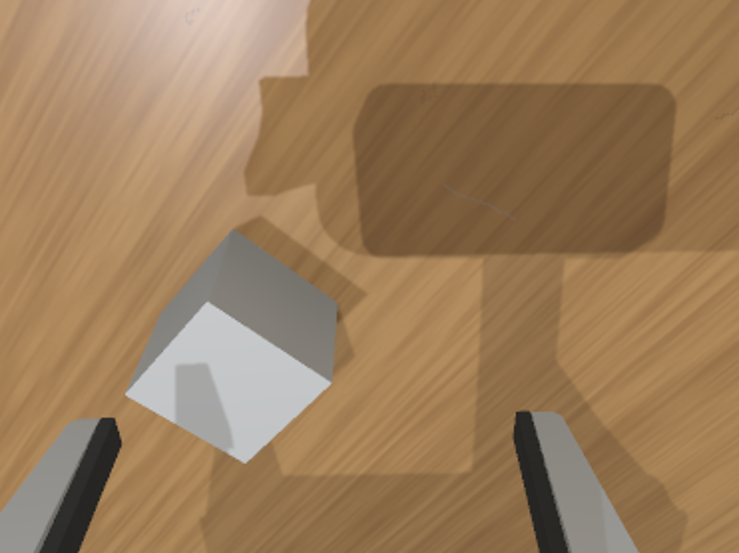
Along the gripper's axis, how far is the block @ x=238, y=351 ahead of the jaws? 42 mm.
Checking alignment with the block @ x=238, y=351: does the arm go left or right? Left.
